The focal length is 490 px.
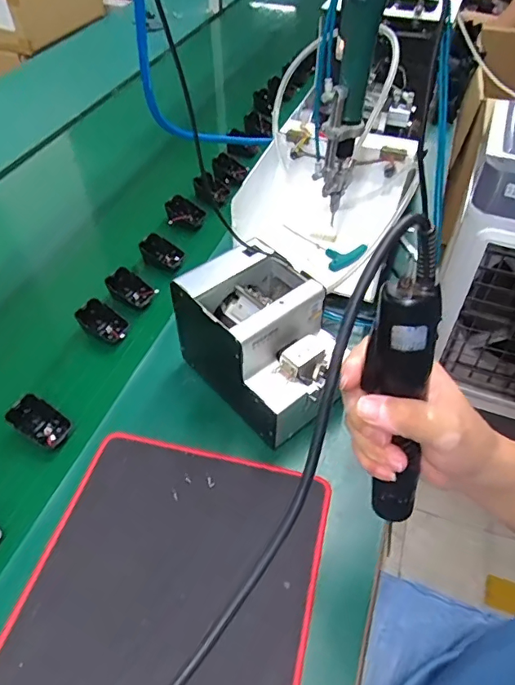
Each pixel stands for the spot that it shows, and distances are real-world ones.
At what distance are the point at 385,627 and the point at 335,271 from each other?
465 mm

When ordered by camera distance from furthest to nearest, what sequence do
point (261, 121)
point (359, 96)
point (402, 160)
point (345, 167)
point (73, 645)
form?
point (261, 121)
point (402, 160)
point (345, 167)
point (359, 96)
point (73, 645)

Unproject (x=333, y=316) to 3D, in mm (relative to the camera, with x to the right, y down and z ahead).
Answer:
(107, -36, 693)

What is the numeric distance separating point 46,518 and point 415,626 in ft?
1.41

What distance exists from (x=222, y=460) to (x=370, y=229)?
447 millimetres

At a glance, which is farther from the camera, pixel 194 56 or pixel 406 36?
pixel 194 56

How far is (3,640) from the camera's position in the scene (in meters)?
0.45

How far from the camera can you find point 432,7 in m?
0.70

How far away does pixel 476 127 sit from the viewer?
1018 millimetres

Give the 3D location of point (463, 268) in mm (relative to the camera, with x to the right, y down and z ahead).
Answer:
(347, -125, 832)

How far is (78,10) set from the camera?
1567 mm

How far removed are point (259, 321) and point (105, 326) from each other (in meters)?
0.27

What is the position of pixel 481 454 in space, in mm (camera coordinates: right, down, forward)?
(154, 77, 341)

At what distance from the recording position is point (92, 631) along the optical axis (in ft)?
1.54

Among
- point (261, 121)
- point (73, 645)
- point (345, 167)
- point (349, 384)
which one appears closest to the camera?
point (349, 384)

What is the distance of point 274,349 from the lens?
0.56m

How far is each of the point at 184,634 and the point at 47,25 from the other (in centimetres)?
178.6

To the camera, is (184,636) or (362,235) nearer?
(184,636)

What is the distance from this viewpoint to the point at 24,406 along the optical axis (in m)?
0.58

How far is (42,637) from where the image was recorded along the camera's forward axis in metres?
0.46

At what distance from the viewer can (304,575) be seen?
49.1 cm

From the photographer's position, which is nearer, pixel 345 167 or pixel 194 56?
pixel 345 167

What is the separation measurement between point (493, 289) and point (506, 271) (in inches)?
1.72
